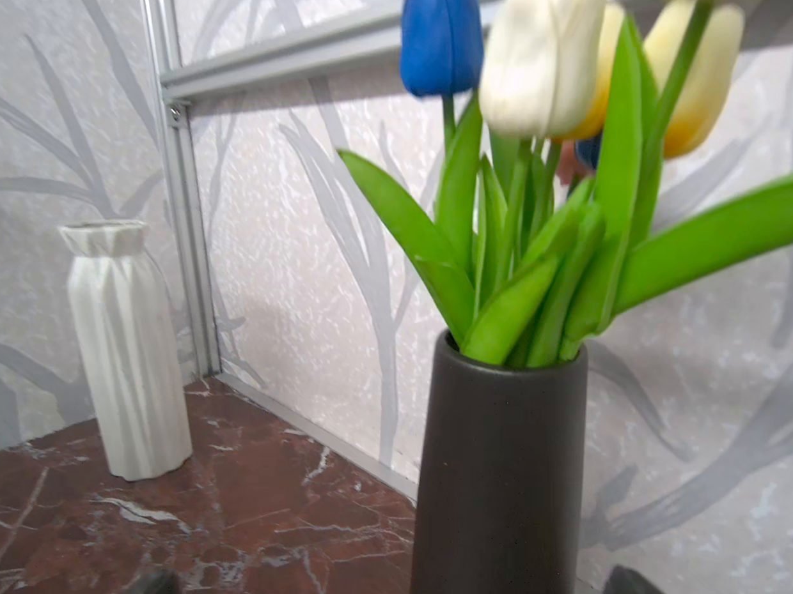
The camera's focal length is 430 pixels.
Is a right pan the correct fix for the flower at pixel (540, 65) being off-centre?

yes

Turned a quarter turn clockwise, would the black vase at pixel (497, 520) sit above the white ribbed vase at pixel (117, 297) in the picture?

no

If columns are counted from the image's right edge, is the flower at pixel (540, 65)'s column number minus the white ribbed vase at pixel (117, 297)'s positive or negative?

negative

Reading the picture downward from its upper edge, which comes last, the black vase at pixel (497, 520) or the white ribbed vase at pixel (117, 297)?

the black vase

From the wrist camera's view, on which side of the gripper, right or left, could another object sit while sharing the black vase at pixel (497, 520)'s side?

right

